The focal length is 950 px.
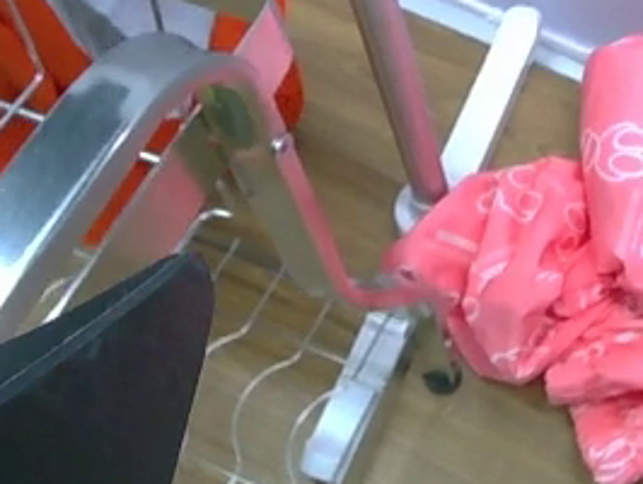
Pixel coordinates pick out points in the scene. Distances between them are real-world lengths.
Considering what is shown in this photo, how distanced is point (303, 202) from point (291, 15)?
0.51 meters

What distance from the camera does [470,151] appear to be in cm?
66.3

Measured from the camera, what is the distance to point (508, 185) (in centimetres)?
59.4

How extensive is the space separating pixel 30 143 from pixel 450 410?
0.43 meters

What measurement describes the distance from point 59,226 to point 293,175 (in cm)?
9.8

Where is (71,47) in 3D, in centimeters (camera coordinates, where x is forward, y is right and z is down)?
(43.2, -10.7, -8.5)

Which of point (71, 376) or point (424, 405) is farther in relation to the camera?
point (424, 405)

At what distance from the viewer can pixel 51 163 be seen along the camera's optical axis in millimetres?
209

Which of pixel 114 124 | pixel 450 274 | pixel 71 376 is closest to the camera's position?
pixel 71 376

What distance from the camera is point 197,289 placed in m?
0.15

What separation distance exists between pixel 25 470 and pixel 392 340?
51.5 cm

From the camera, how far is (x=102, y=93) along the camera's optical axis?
8.50 inches

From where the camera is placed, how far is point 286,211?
30.5 centimetres

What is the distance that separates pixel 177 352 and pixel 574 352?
465 millimetres

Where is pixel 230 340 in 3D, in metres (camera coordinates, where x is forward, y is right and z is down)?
(0.652, -0.056, 0.063)

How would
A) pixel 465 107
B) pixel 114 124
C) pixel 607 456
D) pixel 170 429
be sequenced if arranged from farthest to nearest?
pixel 465 107 → pixel 607 456 → pixel 114 124 → pixel 170 429

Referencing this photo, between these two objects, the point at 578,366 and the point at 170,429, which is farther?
the point at 578,366

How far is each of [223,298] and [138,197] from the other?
0.41m

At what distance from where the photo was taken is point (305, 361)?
635 mm

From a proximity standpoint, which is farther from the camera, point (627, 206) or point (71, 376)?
point (627, 206)

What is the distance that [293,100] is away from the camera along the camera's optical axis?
25.00 inches

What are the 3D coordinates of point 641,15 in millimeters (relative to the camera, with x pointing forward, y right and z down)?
(647, 229, -162)

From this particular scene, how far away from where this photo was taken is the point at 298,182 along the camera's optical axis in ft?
0.97
